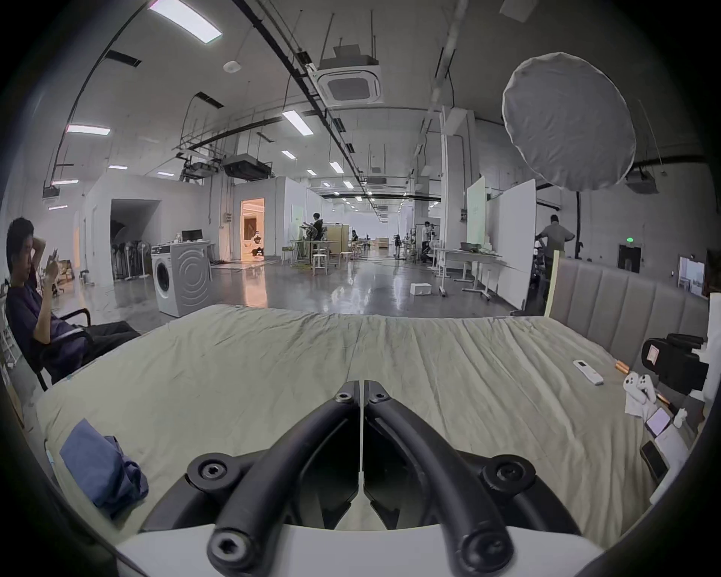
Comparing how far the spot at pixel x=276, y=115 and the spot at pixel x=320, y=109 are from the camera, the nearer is the spot at pixel x=320, y=109.
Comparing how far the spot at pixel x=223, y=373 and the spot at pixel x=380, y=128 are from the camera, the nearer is the spot at pixel x=223, y=373.
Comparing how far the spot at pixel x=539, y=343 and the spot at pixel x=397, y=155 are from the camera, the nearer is the spot at pixel x=539, y=343.
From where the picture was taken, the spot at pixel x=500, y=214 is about three hundred one centimetres away.
